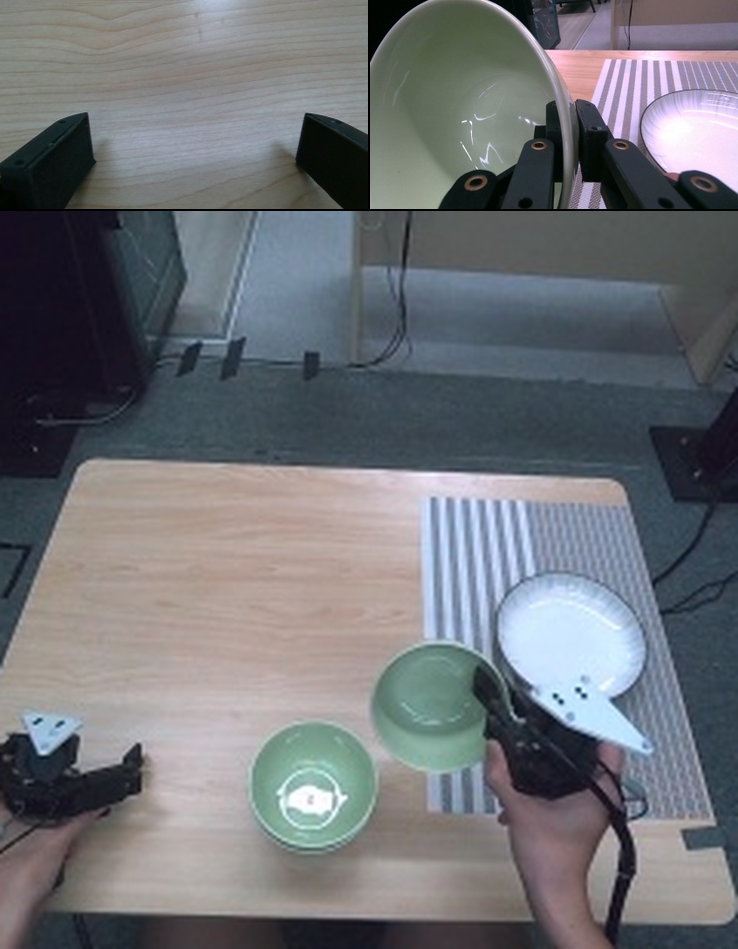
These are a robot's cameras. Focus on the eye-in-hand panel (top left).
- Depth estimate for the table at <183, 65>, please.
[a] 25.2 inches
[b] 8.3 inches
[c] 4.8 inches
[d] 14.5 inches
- [c] 4.8 inches
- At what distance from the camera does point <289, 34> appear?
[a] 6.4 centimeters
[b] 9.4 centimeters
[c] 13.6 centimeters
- [c] 13.6 centimeters
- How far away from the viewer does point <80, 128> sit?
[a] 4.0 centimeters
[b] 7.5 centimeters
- [b] 7.5 centimeters
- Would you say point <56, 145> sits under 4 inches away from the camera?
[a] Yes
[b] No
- [a] Yes
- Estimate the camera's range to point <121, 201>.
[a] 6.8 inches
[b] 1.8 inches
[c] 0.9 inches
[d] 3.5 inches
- [d] 3.5 inches
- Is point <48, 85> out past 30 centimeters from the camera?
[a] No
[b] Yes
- [a] No
